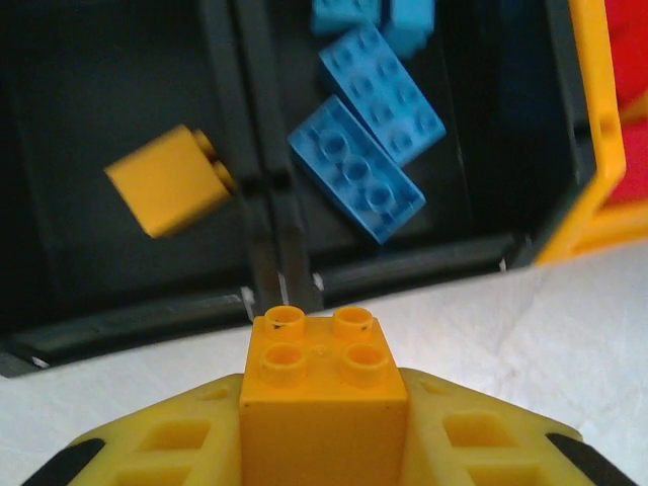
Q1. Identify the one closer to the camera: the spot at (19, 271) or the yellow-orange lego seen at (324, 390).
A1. The yellow-orange lego seen at (324, 390)

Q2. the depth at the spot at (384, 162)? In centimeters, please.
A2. 18.9 cm

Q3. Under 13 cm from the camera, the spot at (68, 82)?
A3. No

